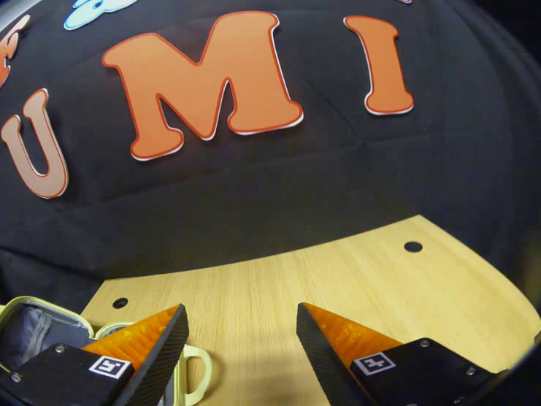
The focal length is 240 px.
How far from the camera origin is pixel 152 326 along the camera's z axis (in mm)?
103

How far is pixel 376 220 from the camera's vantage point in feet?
2.139

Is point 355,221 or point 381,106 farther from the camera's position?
point 355,221

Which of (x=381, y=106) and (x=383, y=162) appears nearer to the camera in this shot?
(x=381, y=106)

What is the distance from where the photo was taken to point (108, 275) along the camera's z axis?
576 mm

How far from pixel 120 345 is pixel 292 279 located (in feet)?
1.675

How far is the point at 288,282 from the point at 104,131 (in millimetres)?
582

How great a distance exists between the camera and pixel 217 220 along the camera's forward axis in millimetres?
546

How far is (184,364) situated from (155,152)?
0.483 metres

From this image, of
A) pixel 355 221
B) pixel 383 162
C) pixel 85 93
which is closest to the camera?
pixel 85 93

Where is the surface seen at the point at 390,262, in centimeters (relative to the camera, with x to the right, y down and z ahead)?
(32.1, 17.1, 53.8)

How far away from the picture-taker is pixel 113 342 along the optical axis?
7.6 cm

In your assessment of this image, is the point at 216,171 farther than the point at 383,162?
No

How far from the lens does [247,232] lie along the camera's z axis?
58.3cm

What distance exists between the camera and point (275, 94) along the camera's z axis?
40.8 centimetres

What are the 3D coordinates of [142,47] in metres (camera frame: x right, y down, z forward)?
(-0.232, -0.352, 0.304)

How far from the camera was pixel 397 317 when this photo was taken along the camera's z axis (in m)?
0.376

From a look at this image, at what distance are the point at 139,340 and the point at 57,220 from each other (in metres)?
0.630

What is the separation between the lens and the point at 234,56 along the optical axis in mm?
354

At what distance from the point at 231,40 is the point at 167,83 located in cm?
15.6

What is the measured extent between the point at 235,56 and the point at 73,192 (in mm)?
510

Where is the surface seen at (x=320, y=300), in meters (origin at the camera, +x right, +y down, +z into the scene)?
(0.118, 0.243, 0.472)

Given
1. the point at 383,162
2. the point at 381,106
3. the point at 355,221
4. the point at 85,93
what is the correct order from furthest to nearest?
the point at 355,221, the point at 383,162, the point at 381,106, the point at 85,93
